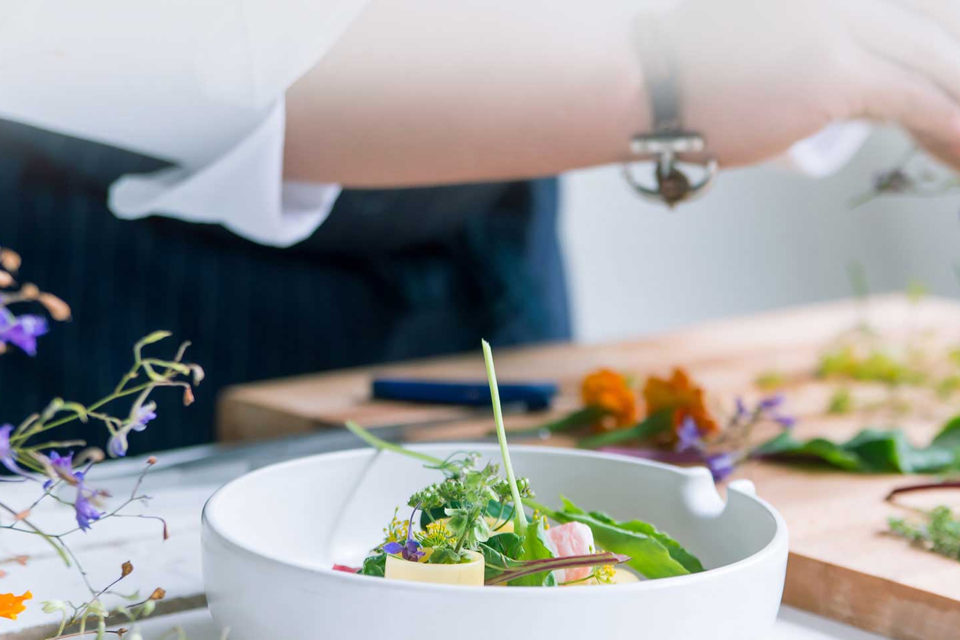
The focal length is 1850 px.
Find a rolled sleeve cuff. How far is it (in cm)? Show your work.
Location: (233, 189)
Endpoints: (108, 192), (340, 189)
Span in pixels = sqrt((340 - 108)^2 + (192 - 189)^2) = 232 px
Real span: about 10.1 cm
Depth = focal length * real span / span in pixels = 1850 * 10.1 / 232 = 80.5 cm
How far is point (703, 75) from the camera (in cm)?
81.7
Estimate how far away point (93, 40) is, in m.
0.733
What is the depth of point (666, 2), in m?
0.841
